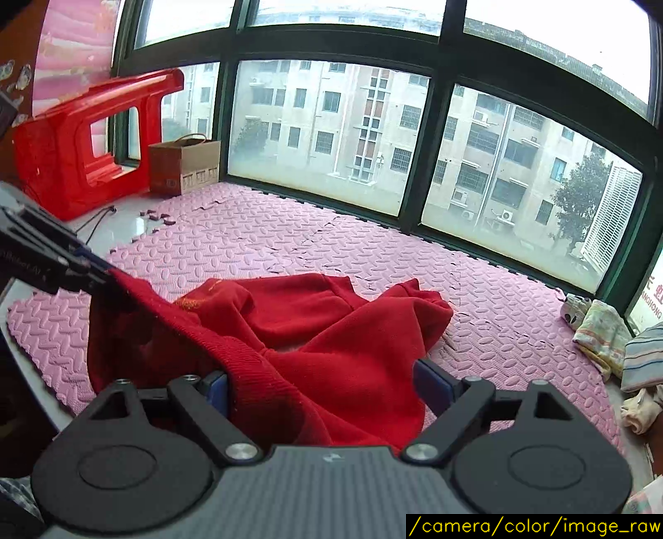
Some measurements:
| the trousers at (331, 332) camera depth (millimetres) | 335 |
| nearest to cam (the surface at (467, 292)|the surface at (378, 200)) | surface at (467, 292) |
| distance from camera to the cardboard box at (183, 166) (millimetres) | 714 |
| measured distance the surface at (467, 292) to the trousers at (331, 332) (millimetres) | 321 |
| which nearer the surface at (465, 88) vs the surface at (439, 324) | surface at (439, 324) |
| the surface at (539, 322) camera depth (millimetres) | 485 |
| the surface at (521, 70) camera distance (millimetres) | 452 |
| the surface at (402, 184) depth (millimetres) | 742 |
